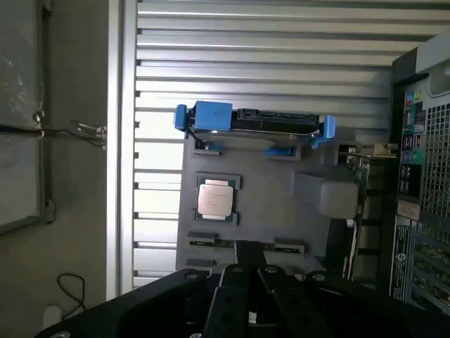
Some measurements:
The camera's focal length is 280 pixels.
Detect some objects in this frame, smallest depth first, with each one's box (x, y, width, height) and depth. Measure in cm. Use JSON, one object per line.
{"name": "gray foam tray", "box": [176, 138, 157, 130], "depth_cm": 35.7}
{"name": "black cable", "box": [0, 125, 41, 10], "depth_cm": 53.5}
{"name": "black cable", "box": [57, 273, 29, 47], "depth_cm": 126.1}

